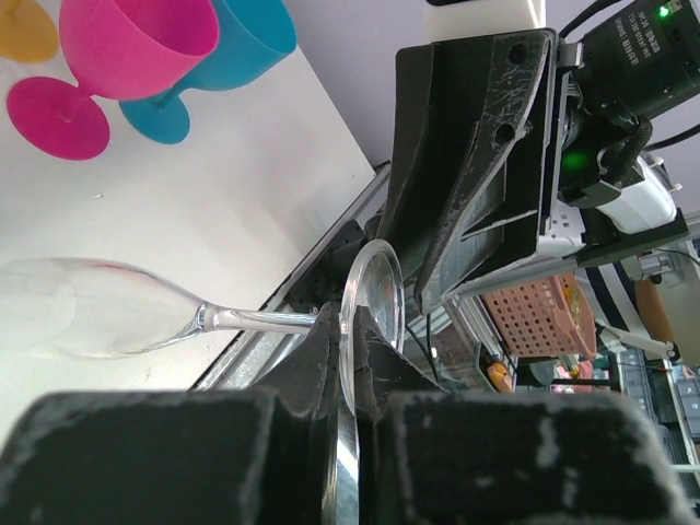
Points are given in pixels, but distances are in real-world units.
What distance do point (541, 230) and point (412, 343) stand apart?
1.606 feet

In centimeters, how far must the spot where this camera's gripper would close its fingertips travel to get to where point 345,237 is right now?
46.4

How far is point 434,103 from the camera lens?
0.20 metres

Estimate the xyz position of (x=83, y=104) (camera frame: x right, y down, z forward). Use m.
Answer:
(-0.237, -0.140, 0.370)

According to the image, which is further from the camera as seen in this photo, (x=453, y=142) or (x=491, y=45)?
(x=453, y=142)

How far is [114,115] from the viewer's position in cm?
39.8

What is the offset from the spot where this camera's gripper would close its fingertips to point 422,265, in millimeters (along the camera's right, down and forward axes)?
(30, -18, 20)

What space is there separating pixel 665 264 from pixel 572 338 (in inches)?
10.10

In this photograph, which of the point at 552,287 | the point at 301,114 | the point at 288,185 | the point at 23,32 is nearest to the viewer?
the point at 23,32

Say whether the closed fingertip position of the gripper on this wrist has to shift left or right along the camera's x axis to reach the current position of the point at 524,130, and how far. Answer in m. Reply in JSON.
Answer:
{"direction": "right", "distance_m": 0.076}

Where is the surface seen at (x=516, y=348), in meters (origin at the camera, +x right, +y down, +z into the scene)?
(0.389, 0.202, 1.008)

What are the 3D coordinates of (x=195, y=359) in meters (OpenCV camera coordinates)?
(-0.145, 0.088, 0.390)

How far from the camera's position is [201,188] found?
1.484 feet

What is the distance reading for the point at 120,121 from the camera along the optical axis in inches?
15.76

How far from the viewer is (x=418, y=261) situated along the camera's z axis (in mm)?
201

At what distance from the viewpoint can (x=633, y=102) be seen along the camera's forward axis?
23.2 centimetres

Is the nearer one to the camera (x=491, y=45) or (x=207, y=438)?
(x=207, y=438)

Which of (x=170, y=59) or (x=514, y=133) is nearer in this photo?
(x=514, y=133)

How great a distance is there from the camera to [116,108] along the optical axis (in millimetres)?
402

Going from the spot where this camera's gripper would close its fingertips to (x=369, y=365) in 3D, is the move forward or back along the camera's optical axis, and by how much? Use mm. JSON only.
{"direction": "back", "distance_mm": 57}

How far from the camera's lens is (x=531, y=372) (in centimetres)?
178.9

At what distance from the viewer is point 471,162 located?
0.18 meters

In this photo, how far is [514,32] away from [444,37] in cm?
3.2

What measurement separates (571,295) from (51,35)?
997mm

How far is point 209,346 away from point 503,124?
1.094 feet

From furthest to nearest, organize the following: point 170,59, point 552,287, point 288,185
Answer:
point 552,287 → point 288,185 → point 170,59

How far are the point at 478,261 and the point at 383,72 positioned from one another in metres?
0.60
